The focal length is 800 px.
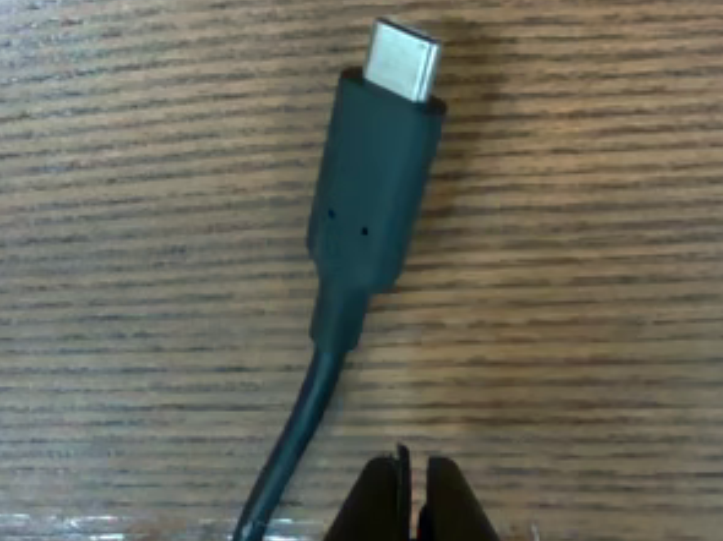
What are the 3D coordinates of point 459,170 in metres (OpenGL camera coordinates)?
(0.012, 0.012, -0.096)

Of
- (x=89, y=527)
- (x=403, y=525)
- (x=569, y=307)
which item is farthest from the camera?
(x=89, y=527)

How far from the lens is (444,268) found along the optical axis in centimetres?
10.1

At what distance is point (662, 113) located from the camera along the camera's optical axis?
0.09 m

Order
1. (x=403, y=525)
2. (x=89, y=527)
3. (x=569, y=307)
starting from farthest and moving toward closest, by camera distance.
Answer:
1. (x=89, y=527)
2. (x=569, y=307)
3. (x=403, y=525)

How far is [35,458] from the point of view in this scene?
0.396 ft

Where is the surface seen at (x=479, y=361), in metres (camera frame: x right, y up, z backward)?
(0.016, -0.012, -0.105)

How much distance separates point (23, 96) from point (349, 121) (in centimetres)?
4.4

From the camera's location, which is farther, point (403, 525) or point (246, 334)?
point (246, 334)

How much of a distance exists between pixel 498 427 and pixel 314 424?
0.081ft

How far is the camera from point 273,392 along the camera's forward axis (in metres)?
0.11

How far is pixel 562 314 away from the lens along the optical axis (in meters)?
0.10

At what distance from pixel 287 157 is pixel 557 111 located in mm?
33

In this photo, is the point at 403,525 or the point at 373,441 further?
the point at 373,441

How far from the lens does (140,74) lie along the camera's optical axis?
0.321ft

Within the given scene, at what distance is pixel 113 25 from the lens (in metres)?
0.10

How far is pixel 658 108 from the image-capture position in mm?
90

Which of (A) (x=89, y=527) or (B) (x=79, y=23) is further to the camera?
(A) (x=89, y=527)

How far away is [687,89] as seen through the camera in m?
0.09

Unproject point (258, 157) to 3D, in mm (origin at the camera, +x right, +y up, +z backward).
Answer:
(-13, 14, -99)

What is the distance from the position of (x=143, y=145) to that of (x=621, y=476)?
0.08m

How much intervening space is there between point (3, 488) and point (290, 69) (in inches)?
3.02

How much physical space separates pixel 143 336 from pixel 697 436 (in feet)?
0.25
